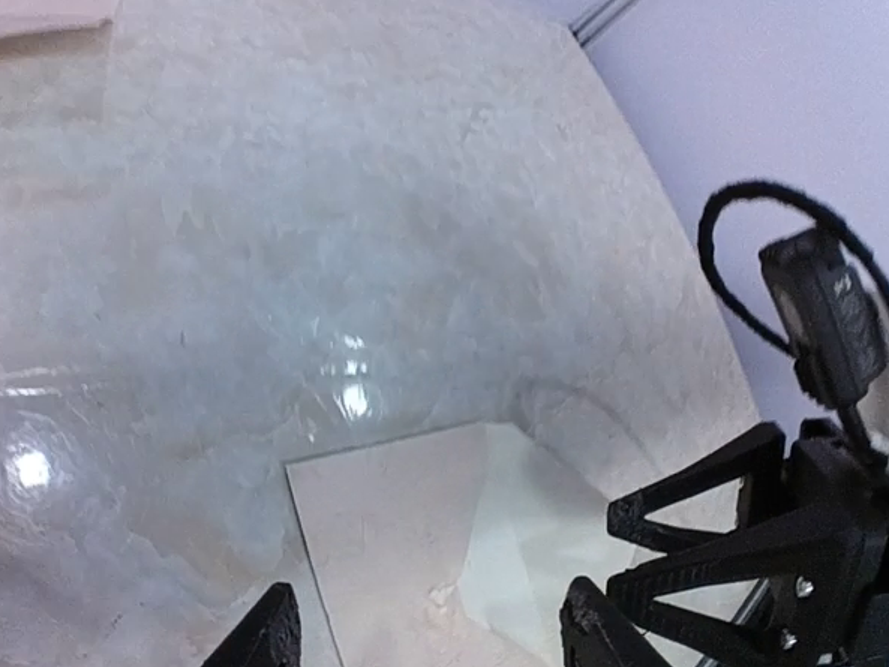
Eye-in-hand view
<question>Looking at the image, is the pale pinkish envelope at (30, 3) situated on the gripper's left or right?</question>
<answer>left</answer>
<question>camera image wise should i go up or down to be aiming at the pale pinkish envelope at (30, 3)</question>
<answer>up</answer>
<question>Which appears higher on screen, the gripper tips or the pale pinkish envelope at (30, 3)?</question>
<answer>the pale pinkish envelope at (30, 3)</answer>
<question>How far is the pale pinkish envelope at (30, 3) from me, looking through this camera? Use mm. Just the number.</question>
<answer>206</answer>
